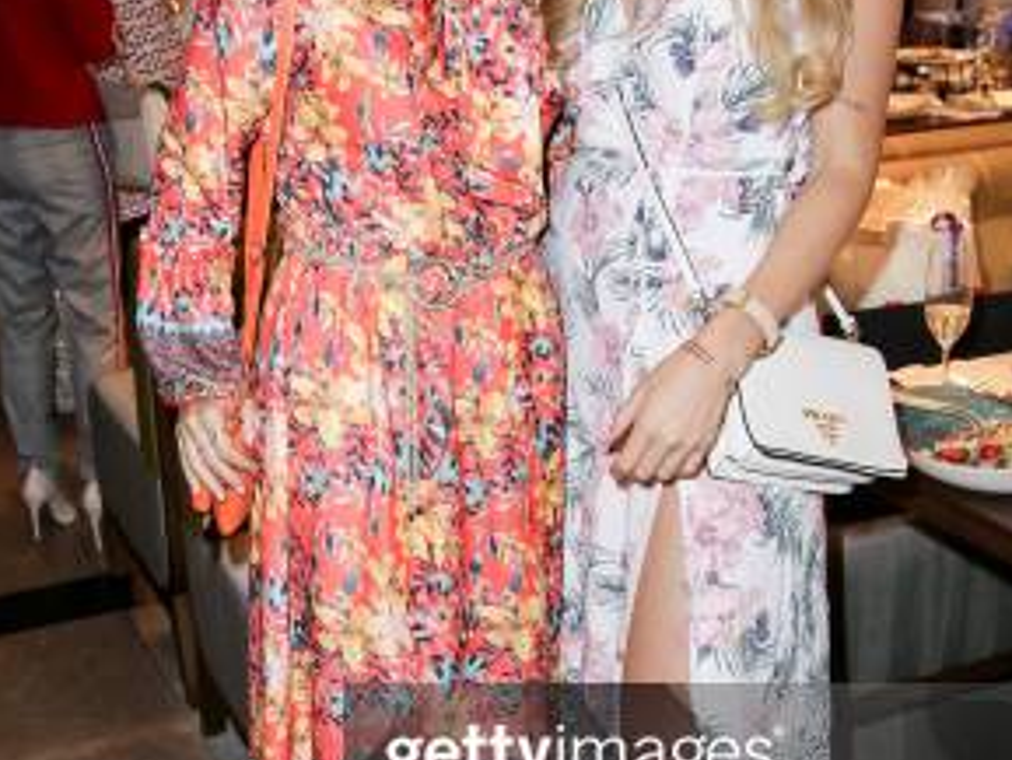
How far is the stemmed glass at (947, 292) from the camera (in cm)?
228.7
